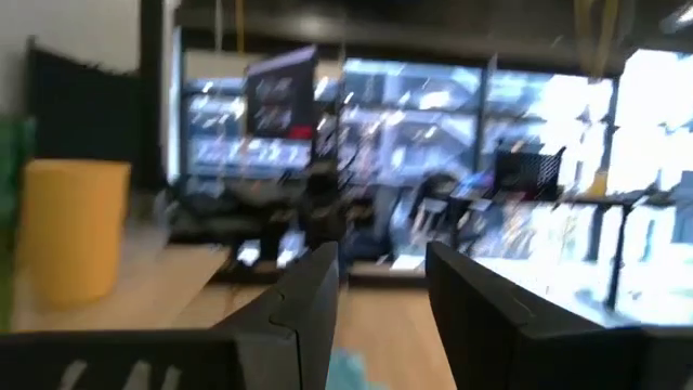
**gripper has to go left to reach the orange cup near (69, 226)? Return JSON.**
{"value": true}

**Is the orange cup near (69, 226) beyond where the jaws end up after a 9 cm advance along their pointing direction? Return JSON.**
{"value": true}

